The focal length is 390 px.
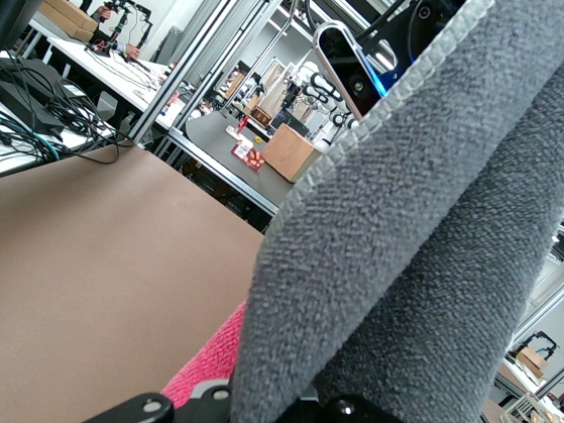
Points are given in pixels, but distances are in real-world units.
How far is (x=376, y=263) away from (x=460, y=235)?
2.18 inches

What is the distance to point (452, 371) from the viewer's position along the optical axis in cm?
14.2

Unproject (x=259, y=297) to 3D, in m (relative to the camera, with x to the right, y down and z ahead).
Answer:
(-0.006, 0.023, 0.106)

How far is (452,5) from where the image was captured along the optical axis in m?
0.29

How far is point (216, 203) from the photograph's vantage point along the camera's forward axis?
1.54 m

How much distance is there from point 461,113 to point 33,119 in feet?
3.66

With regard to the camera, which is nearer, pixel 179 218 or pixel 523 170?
pixel 523 170

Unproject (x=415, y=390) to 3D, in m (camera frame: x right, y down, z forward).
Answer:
(0.049, 0.066, 0.142)

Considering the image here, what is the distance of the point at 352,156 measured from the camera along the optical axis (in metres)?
0.11

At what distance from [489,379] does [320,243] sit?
98mm

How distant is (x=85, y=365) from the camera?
0.55 m

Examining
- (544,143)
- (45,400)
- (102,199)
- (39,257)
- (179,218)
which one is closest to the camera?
(544,143)

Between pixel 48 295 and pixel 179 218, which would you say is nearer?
pixel 48 295

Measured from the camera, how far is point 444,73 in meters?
0.11

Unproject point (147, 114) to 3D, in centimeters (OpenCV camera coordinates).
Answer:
(-52.3, -37.8, 152.8)

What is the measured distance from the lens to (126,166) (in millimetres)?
1245

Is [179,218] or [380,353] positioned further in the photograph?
[179,218]

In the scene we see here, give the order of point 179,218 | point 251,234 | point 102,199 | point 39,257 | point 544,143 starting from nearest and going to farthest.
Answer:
point 544,143
point 39,257
point 102,199
point 179,218
point 251,234

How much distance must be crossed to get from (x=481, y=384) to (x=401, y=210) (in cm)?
8.5

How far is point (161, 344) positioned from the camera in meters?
0.68

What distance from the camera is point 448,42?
0.12 metres

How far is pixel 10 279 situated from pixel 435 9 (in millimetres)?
653

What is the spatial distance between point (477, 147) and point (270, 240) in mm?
66
